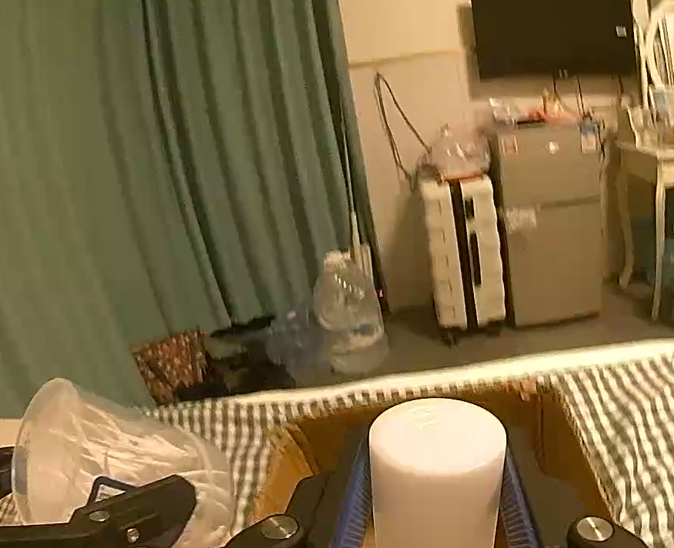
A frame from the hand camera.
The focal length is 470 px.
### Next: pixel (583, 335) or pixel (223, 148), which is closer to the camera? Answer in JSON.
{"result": "pixel (583, 335)"}

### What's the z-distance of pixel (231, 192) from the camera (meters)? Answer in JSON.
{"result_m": 2.25}

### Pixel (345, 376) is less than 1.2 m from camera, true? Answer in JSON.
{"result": false}

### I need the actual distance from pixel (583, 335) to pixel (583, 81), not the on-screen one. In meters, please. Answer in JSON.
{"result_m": 1.12}

